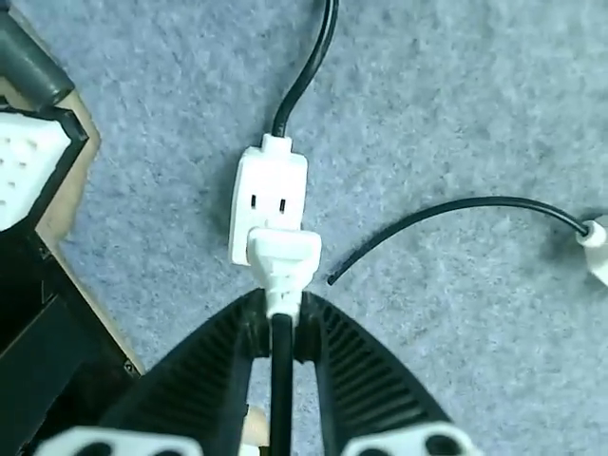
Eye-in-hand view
Can you tell how far the white outlet block near (x=268, y=195) is from the camera, in centimeters?
17.5
So how far away from us is pixel (x=555, y=73) in this picture, in centimeters?
17.1
Depth of pixel (x=137, y=248) from the viewer, in centimeters?
20.5
